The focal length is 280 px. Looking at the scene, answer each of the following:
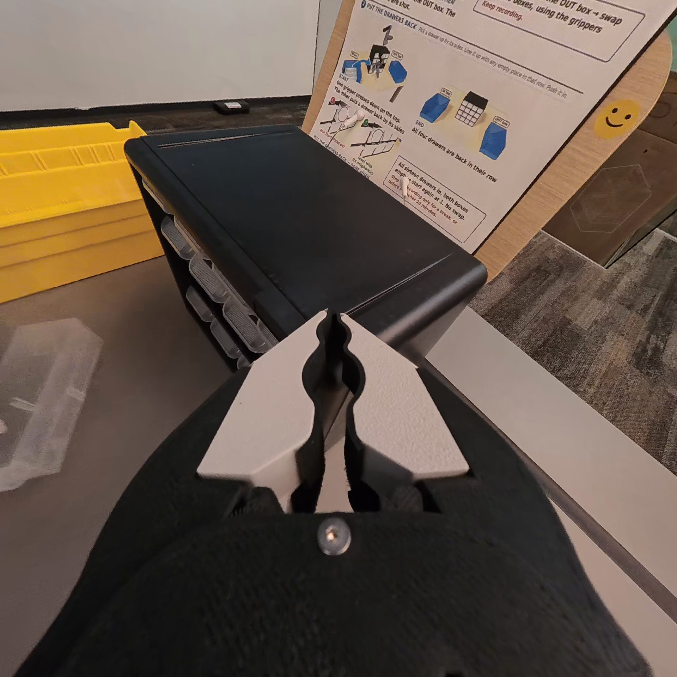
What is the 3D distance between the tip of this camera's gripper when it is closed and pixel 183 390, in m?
0.27

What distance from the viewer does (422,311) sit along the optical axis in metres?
0.18

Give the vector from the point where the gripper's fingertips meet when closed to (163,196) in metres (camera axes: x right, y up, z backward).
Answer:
(-0.123, 0.087, -0.048)

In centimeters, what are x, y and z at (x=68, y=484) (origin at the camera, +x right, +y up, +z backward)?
(-25.1, -13.6, -26.5)

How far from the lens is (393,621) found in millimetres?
41

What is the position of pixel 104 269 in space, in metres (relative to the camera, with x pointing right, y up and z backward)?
(-0.332, 0.097, -0.403)

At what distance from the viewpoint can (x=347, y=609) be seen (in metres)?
0.04

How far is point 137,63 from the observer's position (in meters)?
2.04

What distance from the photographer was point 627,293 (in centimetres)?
194.6

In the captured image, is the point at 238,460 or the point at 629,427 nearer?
the point at 238,460

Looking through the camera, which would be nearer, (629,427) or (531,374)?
(531,374)

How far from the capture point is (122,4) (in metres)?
1.83

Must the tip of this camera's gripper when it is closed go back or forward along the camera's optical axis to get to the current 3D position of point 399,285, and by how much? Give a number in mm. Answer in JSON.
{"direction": "forward", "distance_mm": 31}

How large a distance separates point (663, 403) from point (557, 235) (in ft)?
4.45

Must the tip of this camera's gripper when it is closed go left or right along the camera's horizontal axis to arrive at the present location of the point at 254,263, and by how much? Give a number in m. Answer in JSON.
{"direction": "left", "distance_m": 0.050}

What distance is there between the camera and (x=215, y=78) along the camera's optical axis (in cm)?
239.0

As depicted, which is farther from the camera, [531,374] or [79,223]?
[531,374]

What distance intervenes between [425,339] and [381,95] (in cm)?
30.0

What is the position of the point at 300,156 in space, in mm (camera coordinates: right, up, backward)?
(-34, 164, -257)

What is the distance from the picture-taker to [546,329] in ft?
5.22

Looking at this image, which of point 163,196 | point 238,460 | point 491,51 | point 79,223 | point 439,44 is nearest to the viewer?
point 238,460

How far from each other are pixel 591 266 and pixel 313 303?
2707 mm

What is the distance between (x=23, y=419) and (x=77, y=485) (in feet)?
0.31

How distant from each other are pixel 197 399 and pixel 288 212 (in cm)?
24.1

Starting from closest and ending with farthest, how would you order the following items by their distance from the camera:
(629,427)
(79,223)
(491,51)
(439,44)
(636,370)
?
(491,51)
(439,44)
(79,223)
(629,427)
(636,370)

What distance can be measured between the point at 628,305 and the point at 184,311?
2587mm

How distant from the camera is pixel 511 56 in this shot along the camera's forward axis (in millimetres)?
244
